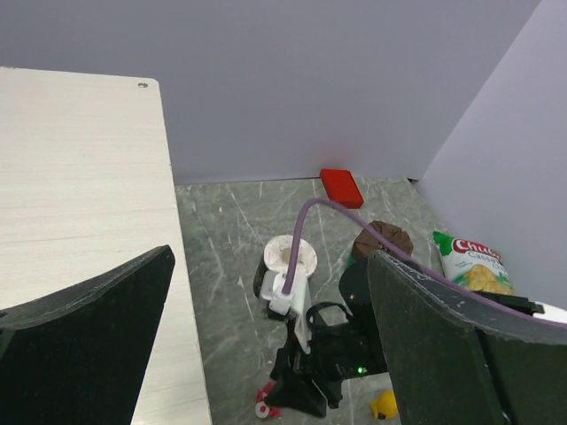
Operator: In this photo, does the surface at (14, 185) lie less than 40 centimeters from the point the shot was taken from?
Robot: Yes.
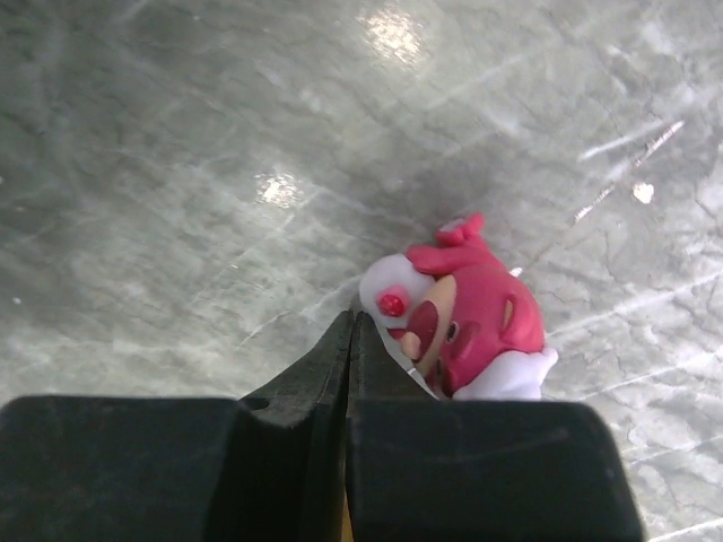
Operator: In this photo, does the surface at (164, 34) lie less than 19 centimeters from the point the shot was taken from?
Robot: Yes.
